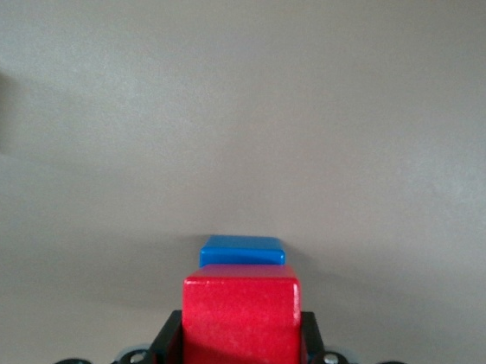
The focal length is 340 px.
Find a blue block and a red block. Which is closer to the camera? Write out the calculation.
Blue block: at (222, 248), depth ≈ 19.7 cm
Red block: at (241, 309), depth ≈ 14.5 cm
Depths: 14.5 < 19.7
Closer to the camera: red block
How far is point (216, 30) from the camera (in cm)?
22.8
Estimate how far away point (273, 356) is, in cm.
14.3
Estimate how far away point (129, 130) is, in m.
0.231
